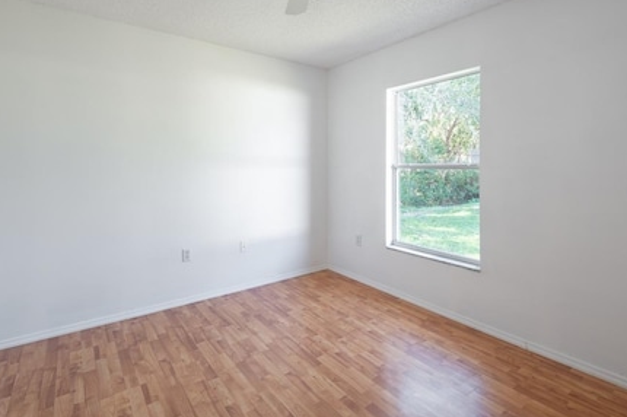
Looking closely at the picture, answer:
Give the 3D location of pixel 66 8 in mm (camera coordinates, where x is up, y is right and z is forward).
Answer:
(1563, -1917, 2442)

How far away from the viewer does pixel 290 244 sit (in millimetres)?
4000

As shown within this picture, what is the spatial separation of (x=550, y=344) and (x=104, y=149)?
3631 millimetres

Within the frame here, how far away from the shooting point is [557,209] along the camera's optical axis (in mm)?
2305

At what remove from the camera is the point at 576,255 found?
2248mm

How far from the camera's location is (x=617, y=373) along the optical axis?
2141mm

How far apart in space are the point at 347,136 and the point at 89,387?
314 cm

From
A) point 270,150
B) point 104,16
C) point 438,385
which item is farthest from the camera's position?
point 270,150

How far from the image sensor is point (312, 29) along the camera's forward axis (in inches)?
112

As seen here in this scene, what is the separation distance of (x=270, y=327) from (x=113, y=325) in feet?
4.21

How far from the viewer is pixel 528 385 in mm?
2128

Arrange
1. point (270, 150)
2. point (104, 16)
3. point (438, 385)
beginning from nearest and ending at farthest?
point (438, 385) → point (104, 16) → point (270, 150)

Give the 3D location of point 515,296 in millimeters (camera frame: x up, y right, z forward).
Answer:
(-622, 1475, 2576)

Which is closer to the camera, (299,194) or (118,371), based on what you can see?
(118,371)

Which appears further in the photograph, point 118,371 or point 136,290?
point 136,290

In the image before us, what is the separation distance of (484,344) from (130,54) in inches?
143

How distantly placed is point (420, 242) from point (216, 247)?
2.03 meters

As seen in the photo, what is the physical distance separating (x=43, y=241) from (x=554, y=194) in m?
3.71

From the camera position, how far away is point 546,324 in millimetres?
2423

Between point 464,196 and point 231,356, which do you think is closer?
point 231,356

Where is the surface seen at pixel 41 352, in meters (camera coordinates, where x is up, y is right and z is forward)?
(-0.98, -1.90, 2.47)

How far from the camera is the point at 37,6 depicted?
7.79 feet

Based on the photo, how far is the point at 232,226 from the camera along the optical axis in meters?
3.54
